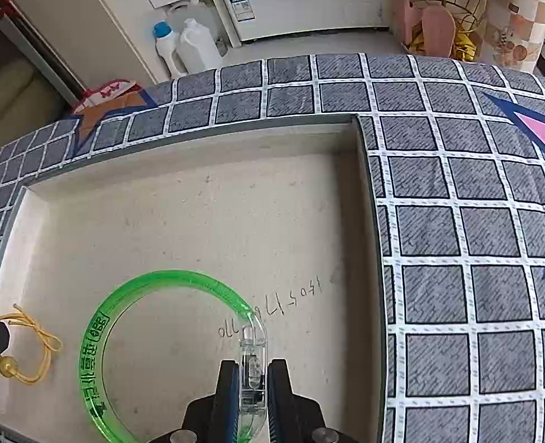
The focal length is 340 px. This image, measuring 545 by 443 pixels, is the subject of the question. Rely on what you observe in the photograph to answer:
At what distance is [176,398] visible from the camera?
17.3 cm

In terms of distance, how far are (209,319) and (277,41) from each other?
4.388ft

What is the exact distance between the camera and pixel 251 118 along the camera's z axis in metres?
0.268

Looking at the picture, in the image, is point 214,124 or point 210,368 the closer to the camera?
point 210,368

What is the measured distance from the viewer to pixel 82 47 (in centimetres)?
87.4

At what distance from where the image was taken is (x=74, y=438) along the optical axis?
0.559 ft

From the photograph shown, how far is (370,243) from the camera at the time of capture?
0.178 metres

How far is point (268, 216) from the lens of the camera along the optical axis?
0.218m

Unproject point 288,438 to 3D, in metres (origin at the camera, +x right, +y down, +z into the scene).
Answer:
(0.004, 0.049, 0.068)

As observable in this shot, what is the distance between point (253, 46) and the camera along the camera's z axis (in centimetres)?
128.3

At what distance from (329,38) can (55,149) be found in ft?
3.883

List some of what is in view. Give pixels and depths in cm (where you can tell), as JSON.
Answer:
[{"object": "checked cloth", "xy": [511, 351], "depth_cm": 14.8}, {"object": "green bangle", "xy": [97, 348]}]

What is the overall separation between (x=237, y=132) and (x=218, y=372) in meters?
0.149

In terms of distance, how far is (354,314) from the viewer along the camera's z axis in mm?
176

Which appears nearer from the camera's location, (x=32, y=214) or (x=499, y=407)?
(x=499, y=407)

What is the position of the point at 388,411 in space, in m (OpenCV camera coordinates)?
(0.062, 0.095, 0.151)

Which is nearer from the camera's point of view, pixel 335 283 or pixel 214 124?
pixel 335 283

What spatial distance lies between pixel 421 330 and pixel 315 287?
2.54 inches
